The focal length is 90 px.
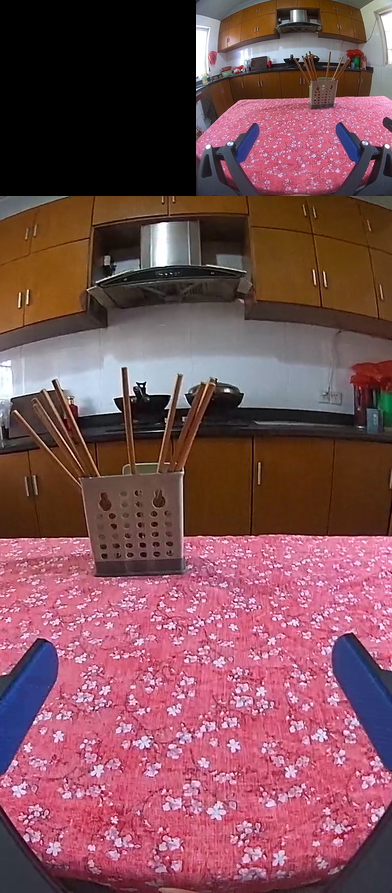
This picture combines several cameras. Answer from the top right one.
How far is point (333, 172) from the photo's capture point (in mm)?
146

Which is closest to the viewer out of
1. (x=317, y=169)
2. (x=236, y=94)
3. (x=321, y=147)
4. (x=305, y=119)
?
(x=317, y=169)

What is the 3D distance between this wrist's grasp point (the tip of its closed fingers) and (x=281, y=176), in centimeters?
14.7

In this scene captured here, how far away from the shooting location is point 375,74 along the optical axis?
1.323 m

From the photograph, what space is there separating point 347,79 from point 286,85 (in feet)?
3.787

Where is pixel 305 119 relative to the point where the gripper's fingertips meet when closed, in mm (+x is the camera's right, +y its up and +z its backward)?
(43, -53, -235)

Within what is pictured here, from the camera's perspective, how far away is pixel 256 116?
0.399m

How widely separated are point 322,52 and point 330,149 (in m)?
2.131

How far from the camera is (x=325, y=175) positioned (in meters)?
0.145

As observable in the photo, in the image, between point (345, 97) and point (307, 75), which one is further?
point (307, 75)

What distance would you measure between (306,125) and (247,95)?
5.639 feet

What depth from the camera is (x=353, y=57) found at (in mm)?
1698

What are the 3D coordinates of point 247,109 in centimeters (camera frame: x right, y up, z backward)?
(-25.8, -6.2, -46.8)

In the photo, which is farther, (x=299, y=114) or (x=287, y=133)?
(x=299, y=114)

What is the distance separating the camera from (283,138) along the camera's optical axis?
27.2cm

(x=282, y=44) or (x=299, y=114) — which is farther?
(x=282, y=44)

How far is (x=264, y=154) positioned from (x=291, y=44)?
84.68 inches

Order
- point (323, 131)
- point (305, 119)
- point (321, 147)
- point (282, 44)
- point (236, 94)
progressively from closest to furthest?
point (321, 147) < point (323, 131) < point (305, 119) < point (236, 94) < point (282, 44)

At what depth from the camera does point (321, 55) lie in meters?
1.916

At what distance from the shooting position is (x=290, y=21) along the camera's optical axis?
1422 millimetres

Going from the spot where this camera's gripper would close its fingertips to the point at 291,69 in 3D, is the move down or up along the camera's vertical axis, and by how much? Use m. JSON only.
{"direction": "up", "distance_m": 0.513}

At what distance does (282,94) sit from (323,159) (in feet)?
5.039

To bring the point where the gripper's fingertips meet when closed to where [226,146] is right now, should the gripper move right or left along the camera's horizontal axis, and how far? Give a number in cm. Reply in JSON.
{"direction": "left", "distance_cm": 6.7}

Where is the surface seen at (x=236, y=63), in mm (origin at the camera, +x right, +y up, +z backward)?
(-1590, 943, -2041)

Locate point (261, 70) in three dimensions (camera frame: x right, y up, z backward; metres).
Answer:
(-0.645, 0.553, -1.705)

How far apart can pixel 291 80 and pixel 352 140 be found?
1.558 metres

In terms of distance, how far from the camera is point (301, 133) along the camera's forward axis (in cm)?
29.3
